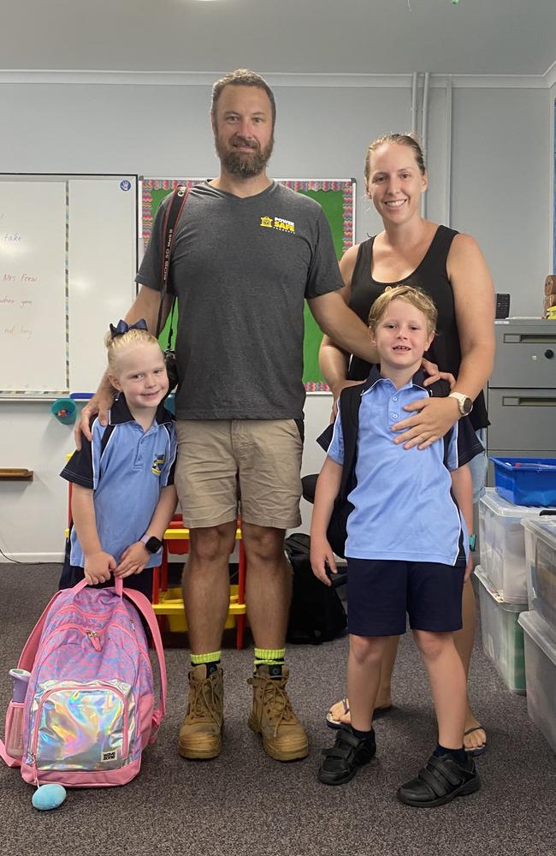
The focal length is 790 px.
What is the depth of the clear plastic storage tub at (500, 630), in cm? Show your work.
Edge pixels: (478, 565), (525, 695)
Actual size ≈ 41.8 cm
Apparent size = √((525 - 478)² + (695 - 565)²) = 138 px
Depth = focal length · actual size / apparent size = 790 · 41.8 / 138 = 239.3 cm
